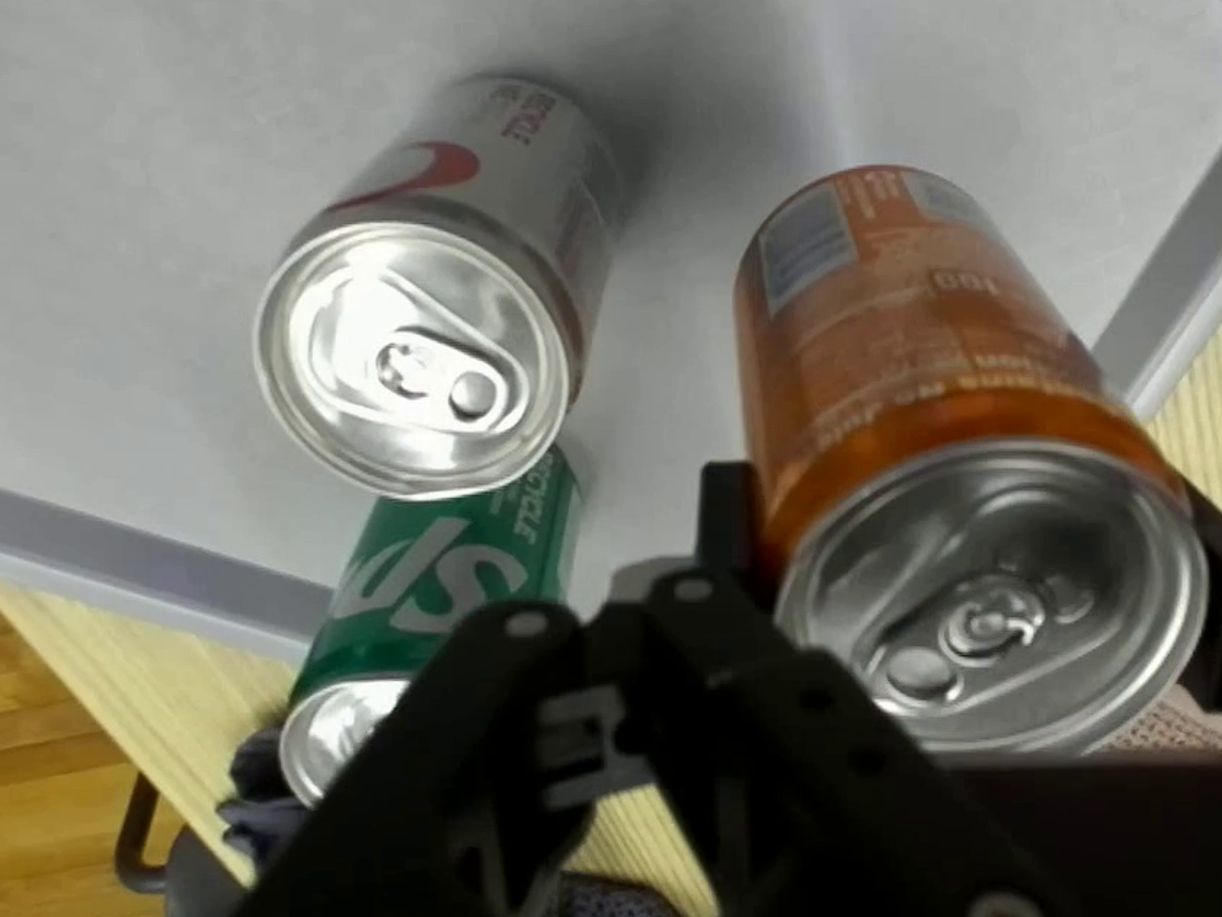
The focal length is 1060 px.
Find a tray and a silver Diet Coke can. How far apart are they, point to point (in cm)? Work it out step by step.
Tray: pixel (114, 69), depth ≈ 25.9 cm
Silver Diet Coke can: pixel (431, 302), depth ≈ 17.9 cm
Gap across the image ≈ 11.9 cm
Depth gap = 25.9 - 17.9 = 8.0 cm
Straight-line distance = √(gap across the image² + depth gap²) = √(11.9² + 8.0²) = 14.3 cm
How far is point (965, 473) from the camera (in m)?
0.129
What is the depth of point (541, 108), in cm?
24.1
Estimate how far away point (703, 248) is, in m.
0.285
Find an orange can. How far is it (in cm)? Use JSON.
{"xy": [981, 542], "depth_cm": 13.4}
